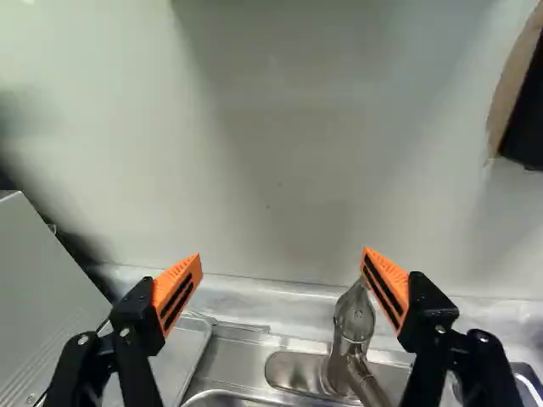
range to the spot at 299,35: 19.5cm
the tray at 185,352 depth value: 38.3cm
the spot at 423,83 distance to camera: 19.8cm
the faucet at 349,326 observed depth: 23.6cm
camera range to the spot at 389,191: 26.4cm
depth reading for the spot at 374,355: 35.3cm
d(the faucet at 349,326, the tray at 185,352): 32.7cm
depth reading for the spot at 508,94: 18.9cm
